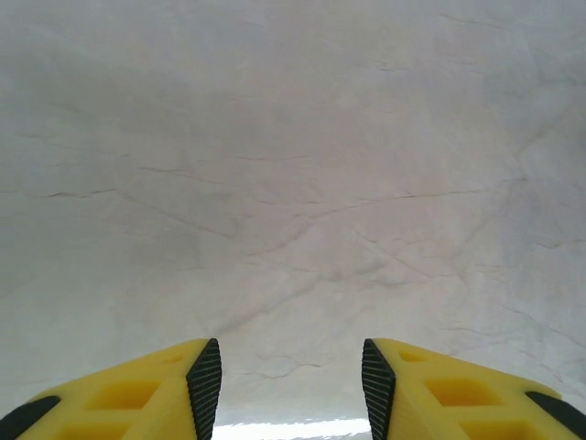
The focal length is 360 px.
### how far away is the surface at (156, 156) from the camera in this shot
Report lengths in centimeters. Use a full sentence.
The camera is separated from the surface at (156, 156) by 17.7 cm.

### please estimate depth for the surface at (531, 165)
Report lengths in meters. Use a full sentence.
The estimated depth of the surface at (531, 165) from the camera is 0.256 m.

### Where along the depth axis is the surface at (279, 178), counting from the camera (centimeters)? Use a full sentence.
From where the picture was taken, the surface at (279, 178) is about 19.6 cm away.

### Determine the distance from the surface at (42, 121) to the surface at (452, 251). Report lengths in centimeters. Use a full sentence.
Measured in 3D, the distance from the surface at (42, 121) to the surface at (452, 251) is 23.6 cm.

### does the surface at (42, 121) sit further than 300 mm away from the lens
Nope

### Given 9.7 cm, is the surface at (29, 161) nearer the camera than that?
Nope

